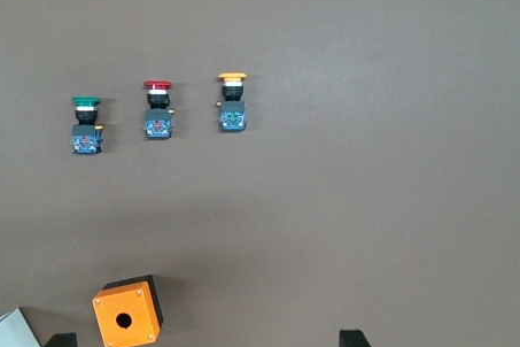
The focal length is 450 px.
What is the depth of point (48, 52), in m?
0.629
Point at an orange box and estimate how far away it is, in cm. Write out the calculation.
Pixel: (126, 307)
Endpoints: (98, 321), (159, 306)
Apparent size = √((159 - 98)² + (321 - 306)²) = 63 px
Actual size ≈ 8.5 cm
Depth = focal length · actual size / apparent size = 450 · 8.5 / 63 = 60.7 cm
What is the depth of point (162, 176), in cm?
64.6
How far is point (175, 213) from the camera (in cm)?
65.2
